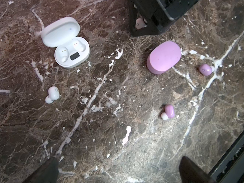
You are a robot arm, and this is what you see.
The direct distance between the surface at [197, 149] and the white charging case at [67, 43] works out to 28.0 cm.
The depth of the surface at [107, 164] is 20.2 cm.
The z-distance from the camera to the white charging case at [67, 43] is 20.5 cm.
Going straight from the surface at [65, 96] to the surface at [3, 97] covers 10.2 cm.
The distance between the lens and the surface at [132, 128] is 21.5 cm.
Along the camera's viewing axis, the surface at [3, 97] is 20.0 cm out.
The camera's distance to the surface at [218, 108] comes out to 23.5 cm.
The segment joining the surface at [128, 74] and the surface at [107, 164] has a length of 14.7 cm.
